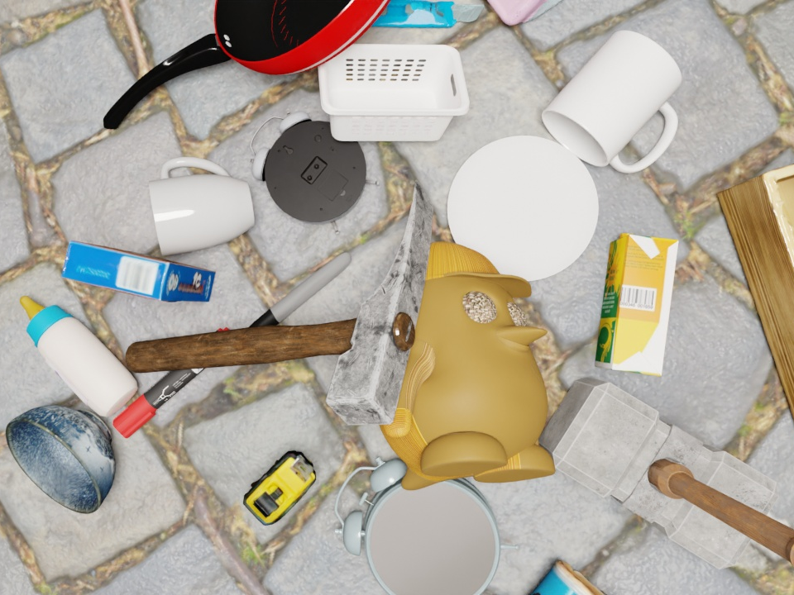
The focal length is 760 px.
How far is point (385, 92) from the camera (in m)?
0.659
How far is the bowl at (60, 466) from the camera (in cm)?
72.0
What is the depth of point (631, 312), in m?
0.644
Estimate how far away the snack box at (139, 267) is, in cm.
67.6
